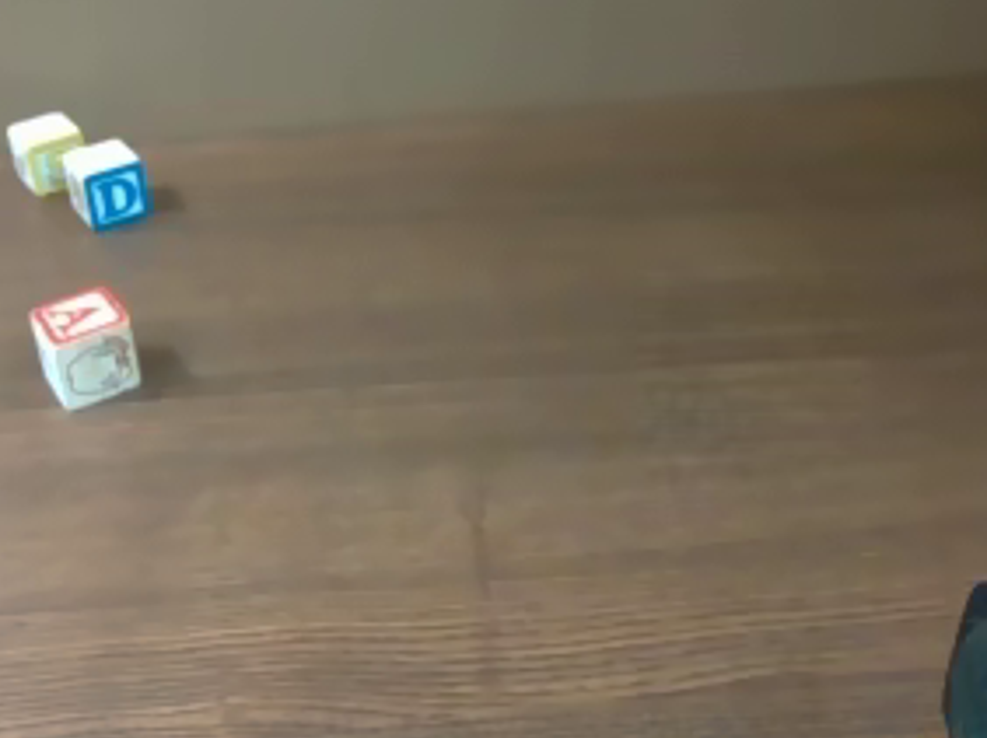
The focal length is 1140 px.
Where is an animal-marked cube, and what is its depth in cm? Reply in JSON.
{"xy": [82, 327], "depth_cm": 42.0}
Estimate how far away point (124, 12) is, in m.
0.60
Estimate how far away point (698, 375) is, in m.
0.43
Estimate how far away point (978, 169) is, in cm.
56.2
